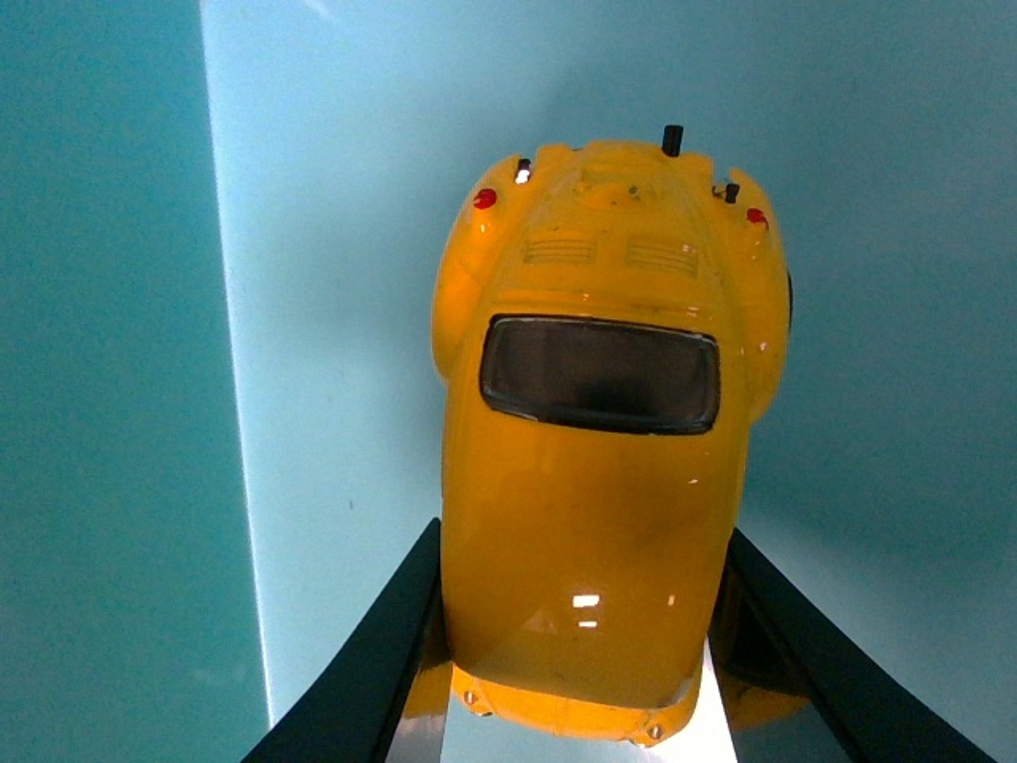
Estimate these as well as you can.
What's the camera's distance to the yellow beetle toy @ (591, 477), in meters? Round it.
0.07 m.

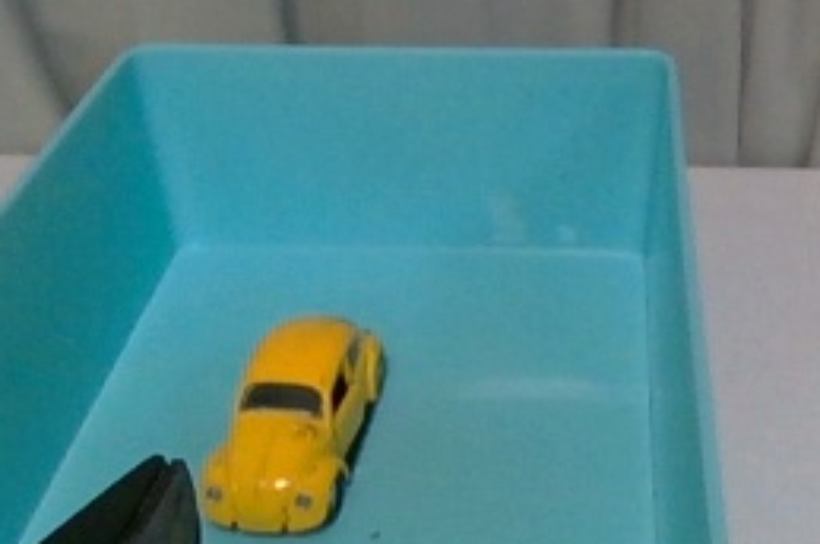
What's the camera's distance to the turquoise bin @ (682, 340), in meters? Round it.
0.37 m.

